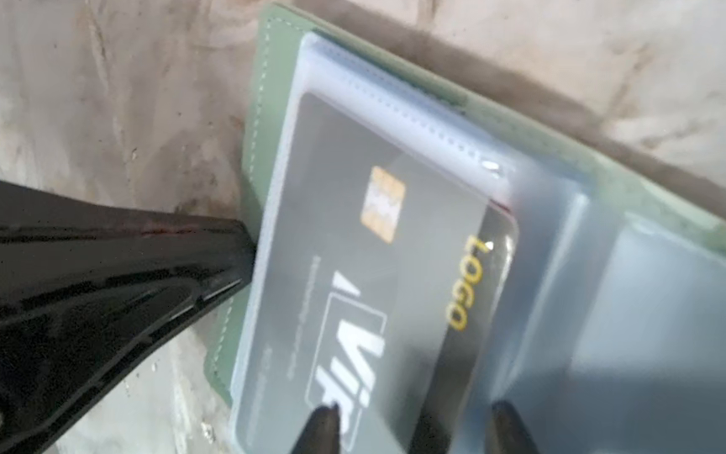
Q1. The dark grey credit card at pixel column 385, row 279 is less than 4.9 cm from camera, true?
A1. No

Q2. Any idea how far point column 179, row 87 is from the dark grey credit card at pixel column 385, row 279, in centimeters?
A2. About 11 cm, straight-line.

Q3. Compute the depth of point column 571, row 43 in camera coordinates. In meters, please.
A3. It's 0.09 m away.

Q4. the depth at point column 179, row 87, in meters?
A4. 0.18 m from the camera.

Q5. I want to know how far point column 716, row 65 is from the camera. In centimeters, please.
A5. Roughly 7 cm from the viewpoint.

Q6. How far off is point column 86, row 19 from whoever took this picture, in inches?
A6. The depth is 9 in.

